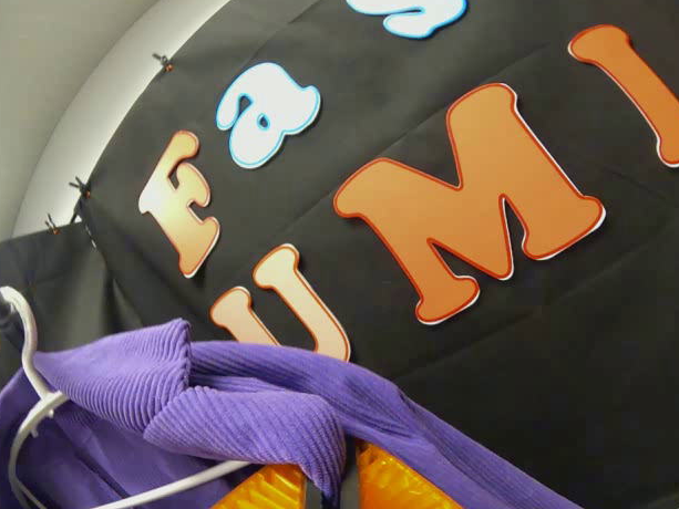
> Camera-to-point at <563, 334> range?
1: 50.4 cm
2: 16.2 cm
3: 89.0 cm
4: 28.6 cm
1
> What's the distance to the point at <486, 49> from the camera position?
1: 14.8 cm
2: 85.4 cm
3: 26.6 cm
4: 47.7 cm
4
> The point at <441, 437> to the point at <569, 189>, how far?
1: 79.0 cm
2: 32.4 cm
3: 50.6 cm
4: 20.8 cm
3
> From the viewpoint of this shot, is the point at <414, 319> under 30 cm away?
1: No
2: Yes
1
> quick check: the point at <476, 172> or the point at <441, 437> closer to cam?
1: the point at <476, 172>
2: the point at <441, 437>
2
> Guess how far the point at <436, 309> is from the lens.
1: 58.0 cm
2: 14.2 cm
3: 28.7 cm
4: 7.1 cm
1
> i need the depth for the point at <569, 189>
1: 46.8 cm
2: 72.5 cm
1
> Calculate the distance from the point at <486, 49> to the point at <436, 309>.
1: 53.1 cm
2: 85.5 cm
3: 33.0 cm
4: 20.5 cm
1
